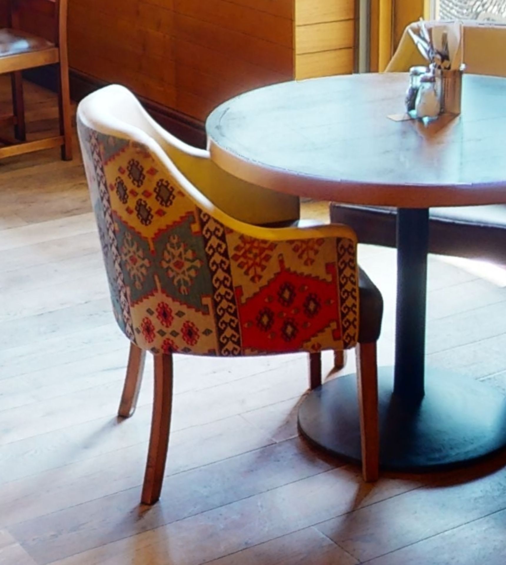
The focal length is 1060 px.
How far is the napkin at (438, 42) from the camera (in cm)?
227.7
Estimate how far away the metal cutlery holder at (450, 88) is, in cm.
231.2
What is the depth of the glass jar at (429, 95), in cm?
230.1
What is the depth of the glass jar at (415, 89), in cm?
233.0
